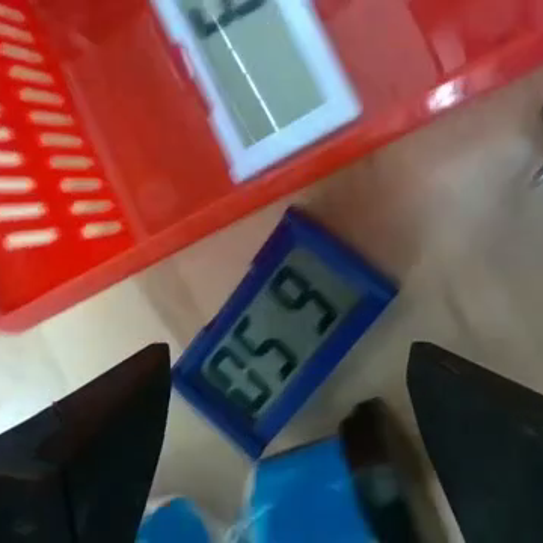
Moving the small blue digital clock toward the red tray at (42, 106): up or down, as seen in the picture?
up
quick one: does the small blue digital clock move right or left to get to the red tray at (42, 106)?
left
